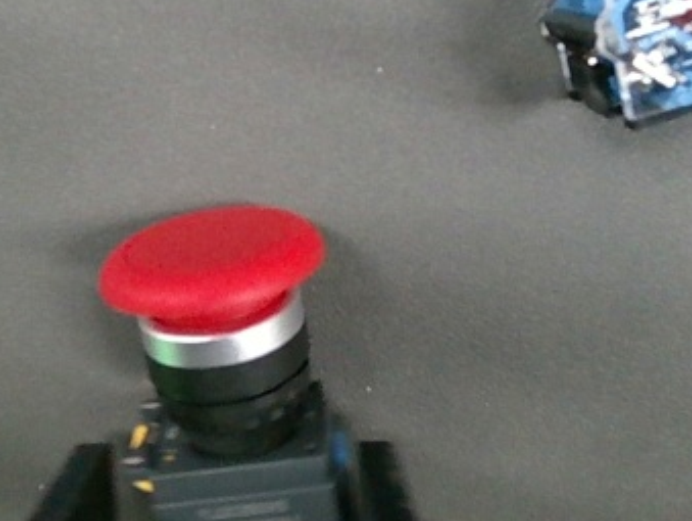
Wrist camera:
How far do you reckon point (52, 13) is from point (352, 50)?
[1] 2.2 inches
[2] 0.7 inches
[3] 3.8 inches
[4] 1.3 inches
1
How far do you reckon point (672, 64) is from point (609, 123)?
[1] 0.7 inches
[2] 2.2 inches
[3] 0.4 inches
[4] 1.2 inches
4
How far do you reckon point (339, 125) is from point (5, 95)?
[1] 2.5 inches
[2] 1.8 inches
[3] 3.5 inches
1
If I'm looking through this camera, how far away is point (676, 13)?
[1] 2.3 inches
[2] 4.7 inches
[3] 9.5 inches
2
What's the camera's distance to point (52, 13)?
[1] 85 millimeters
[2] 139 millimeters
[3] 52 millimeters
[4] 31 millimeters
2
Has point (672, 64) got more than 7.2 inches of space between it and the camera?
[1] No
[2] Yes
1
